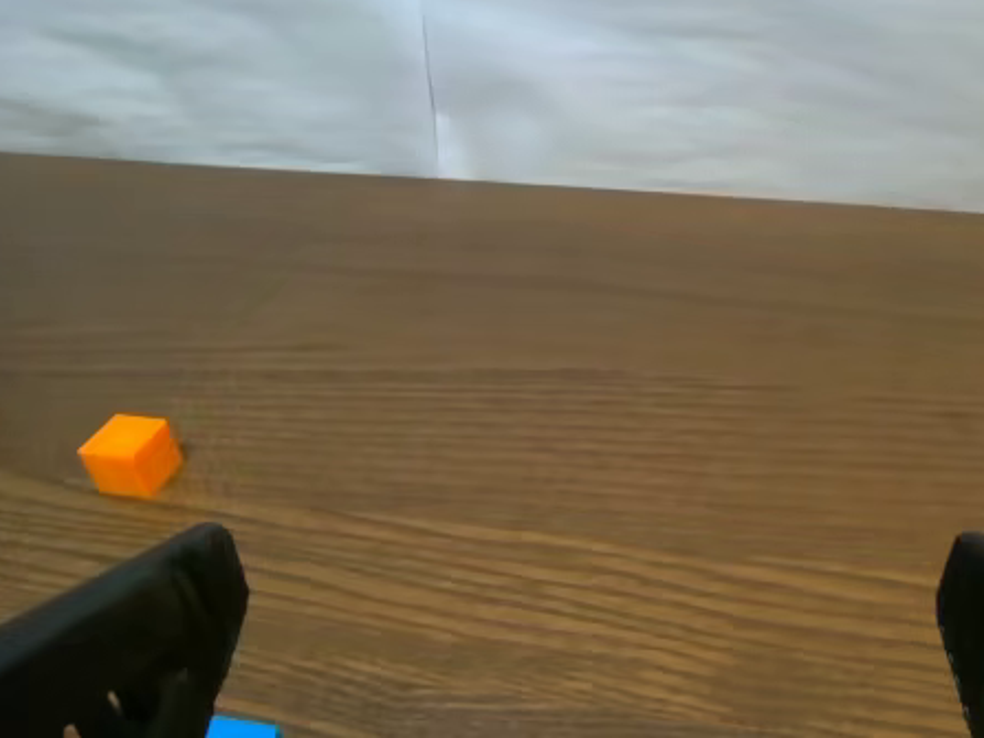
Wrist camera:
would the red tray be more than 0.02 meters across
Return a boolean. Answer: The camera can't see the red tray from here.
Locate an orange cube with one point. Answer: (130, 457)
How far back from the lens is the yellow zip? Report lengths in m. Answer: I don't see any yellow zip in this image.
